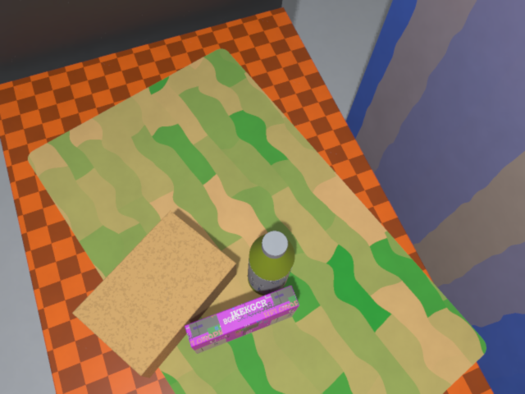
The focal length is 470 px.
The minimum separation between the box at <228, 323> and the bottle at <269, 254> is 0.011 m.
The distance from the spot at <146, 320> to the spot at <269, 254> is 0.192 m.
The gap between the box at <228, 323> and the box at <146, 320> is 0.006 m.
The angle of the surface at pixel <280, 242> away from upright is 90 deg.
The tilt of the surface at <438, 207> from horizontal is 90 deg.
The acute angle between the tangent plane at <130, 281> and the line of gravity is 90 deg.
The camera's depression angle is 67 deg.
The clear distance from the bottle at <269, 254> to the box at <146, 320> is 0.016 m.
